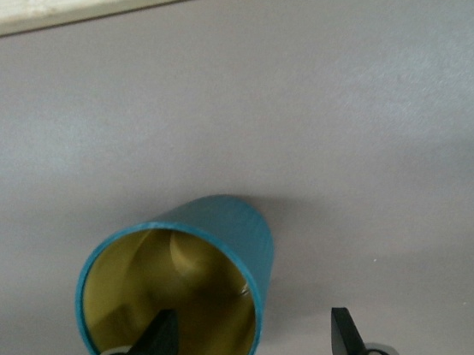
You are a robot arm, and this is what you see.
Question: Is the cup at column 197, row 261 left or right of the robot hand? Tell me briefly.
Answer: Hmm, left.

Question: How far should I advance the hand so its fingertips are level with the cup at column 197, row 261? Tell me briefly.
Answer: Approximately 6.4 centimeters.

